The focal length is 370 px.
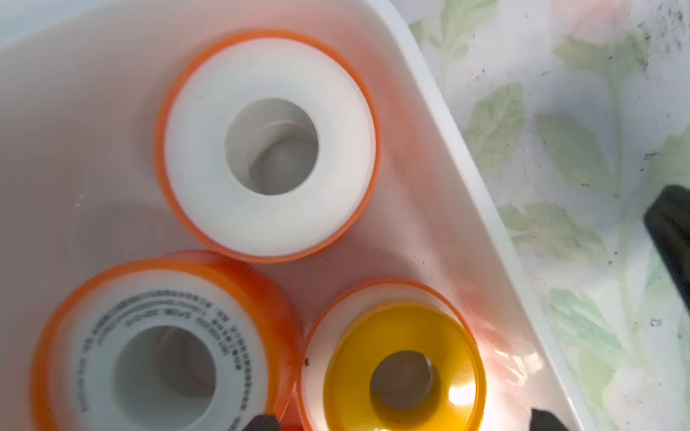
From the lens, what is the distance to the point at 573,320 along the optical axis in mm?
164

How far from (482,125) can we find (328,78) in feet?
0.295

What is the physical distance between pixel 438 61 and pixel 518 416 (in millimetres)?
155

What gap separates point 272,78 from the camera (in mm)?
120

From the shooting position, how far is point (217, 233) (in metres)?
0.122

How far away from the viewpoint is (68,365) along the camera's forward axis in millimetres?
121

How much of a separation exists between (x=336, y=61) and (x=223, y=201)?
5.3 centimetres

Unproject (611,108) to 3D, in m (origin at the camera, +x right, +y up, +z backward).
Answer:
(0.134, 0.050, -0.167)

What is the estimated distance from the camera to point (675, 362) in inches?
6.30

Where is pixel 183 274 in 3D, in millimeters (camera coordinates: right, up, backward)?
(-47, -16, -120)

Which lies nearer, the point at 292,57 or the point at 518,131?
the point at 292,57

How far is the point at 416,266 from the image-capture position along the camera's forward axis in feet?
0.548

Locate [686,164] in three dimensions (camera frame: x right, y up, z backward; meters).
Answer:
(0.174, 0.024, -0.164)

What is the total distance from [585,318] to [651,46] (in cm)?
13.5

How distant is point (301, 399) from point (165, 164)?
0.087 meters

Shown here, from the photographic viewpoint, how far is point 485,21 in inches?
6.79

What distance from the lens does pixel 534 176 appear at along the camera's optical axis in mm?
168

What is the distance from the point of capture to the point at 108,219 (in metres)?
0.168

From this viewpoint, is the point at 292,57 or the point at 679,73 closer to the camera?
the point at 292,57

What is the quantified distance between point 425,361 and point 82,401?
0.105m
